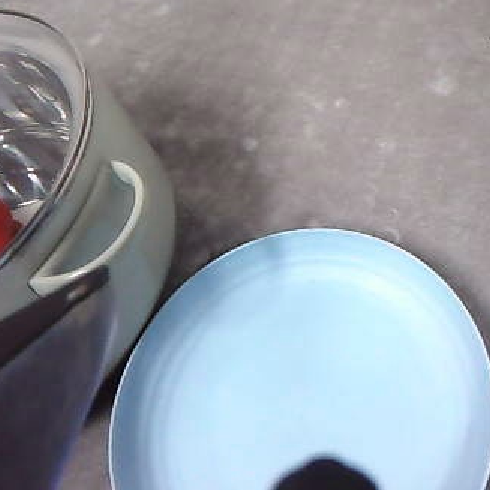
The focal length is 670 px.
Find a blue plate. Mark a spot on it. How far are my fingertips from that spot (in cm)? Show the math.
Where the fingertips would meet: at (314, 284), depth ≈ 13.4 cm
Blue plate: at (318, 343), depth ≈ 38.4 cm
Forward = object depth - fingertip depth = 38.4 - 13.4 = 25.0 cm
Right of the fingertips ≈ 0.2 cm
Down from the fingertips ≈ 8.2 cm
Straight-line distance = √(forward² + right² + down²) = √(25.0² + 0.2² + 8.2²) = 26.3 cm
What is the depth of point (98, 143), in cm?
34.5
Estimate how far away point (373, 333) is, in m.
0.380
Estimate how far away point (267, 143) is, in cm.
48.7
